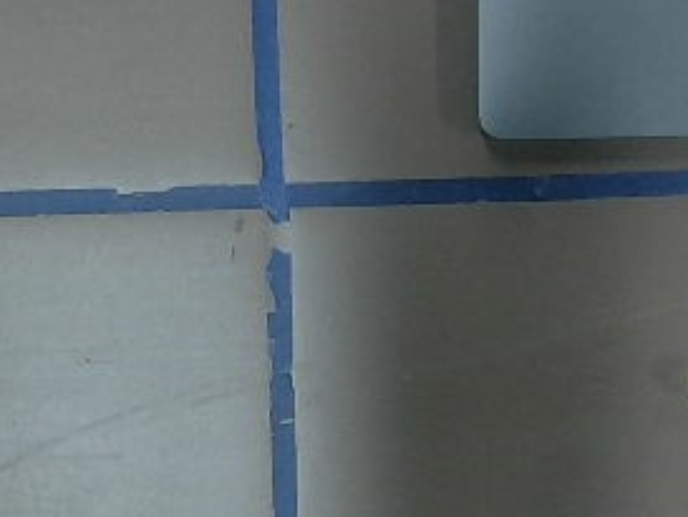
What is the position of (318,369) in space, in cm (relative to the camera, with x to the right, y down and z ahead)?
(-1.0, 4.5, 47.3)

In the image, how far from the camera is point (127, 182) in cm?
46.3

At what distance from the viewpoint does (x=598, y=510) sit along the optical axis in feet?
1.574

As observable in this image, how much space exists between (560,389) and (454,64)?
13.7 cm

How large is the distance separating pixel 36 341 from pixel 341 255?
13.0 cm

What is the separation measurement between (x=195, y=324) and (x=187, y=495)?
0.072 meters

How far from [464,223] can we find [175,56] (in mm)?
132

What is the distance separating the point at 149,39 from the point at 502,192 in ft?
0.498

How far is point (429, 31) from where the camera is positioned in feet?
1.495

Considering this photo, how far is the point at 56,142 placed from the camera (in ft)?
1.513

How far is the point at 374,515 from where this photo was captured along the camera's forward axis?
18.91 inches

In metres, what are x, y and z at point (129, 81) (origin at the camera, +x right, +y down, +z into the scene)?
(-0.085, -0.070, 0.458)

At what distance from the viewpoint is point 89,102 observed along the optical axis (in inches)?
18.08

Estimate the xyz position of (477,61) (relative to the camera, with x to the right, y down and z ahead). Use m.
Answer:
(0.052, -0.077, 0.456)

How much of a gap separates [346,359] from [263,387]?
36 millimetres

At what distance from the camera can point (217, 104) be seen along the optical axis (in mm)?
459

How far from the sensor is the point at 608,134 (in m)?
0.451

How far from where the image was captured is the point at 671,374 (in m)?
0.473
